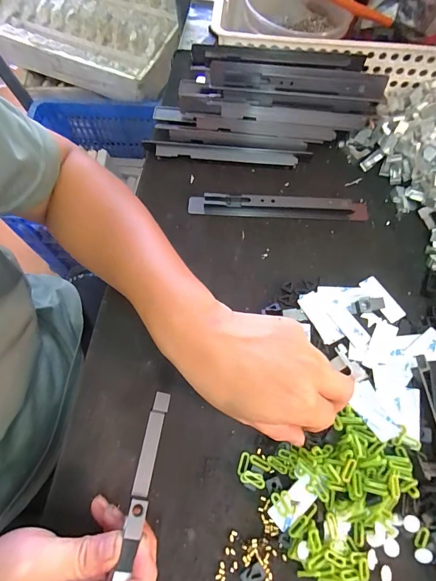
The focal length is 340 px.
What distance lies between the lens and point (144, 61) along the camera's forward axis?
2.679 ft

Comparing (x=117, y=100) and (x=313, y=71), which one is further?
(x=117, y=100)

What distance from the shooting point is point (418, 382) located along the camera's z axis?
1.042 ft

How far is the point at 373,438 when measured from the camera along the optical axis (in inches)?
11.60

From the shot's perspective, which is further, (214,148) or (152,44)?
(152,44)

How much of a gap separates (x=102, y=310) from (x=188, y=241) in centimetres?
12.3

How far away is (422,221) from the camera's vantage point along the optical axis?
400mm

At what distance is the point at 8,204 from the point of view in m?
0.274

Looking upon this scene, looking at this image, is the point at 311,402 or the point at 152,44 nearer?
the point at 311,402

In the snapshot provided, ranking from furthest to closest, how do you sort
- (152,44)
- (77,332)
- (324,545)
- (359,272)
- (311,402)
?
(152,44) → (77,332) → (359,272) → (324,545) → (311,402)

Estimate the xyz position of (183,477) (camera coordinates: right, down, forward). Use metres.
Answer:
(-0.031, 0.166, 0.303)

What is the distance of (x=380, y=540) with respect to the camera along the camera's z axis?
0.908ft

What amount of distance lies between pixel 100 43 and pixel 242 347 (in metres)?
0.928

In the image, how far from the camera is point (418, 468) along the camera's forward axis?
0.279 m

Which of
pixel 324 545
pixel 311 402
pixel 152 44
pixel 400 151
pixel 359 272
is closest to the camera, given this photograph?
pixel 311 402

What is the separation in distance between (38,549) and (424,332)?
361 mm

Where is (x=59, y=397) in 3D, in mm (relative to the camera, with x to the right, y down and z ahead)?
(-189, 127, 406)

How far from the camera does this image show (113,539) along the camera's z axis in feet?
0.763

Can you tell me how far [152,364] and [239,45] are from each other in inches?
15.08

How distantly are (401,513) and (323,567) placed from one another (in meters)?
0.077

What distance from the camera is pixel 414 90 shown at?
1.417ft

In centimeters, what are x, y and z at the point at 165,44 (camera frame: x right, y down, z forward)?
(-12.0, -55.8, 77.2)

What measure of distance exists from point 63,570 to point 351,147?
50.0cm
